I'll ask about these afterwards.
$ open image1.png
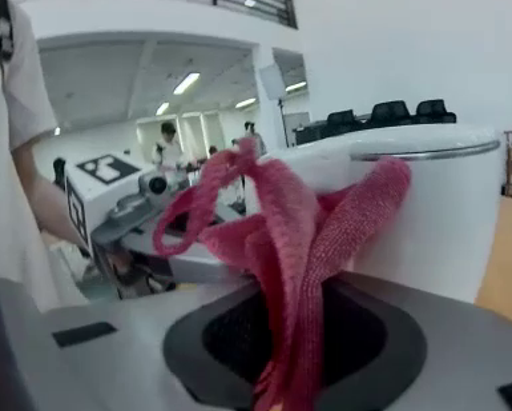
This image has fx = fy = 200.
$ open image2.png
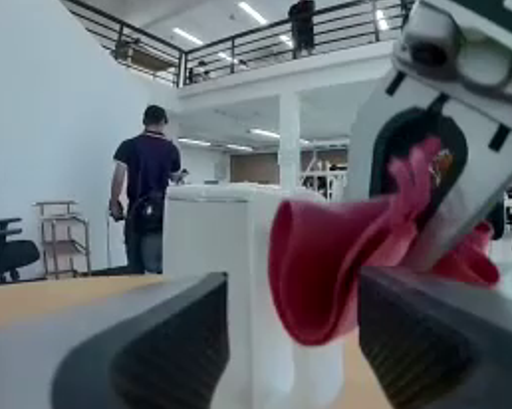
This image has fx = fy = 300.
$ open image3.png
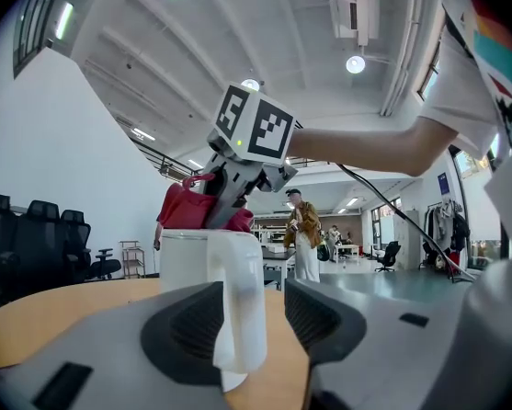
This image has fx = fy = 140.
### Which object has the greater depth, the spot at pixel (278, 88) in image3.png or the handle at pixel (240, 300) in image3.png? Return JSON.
{"estimate": "spot at pixel (278, 88) in image3.png"}

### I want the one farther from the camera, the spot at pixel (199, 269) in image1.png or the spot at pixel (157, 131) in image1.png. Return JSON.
{"estimate": "spot at pixel (157, 131) in image1.png"}

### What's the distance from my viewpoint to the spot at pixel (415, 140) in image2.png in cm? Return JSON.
{"estimate_cm": 15.9}

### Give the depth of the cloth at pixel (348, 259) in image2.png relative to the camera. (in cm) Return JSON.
{"estimate_cm": 12.8}

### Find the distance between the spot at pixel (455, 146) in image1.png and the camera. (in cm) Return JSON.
{"estimate_cm": 10.3}

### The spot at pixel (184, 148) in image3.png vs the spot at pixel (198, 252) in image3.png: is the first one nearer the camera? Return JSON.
{"estimate": false}

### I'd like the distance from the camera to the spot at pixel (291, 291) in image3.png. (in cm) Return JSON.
{"estimate_cm": 7.1}

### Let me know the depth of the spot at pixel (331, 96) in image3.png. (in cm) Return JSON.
{"estimate_cm": 328.4}

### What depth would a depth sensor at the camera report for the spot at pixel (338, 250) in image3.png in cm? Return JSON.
{"estimate_cm": 440.1}

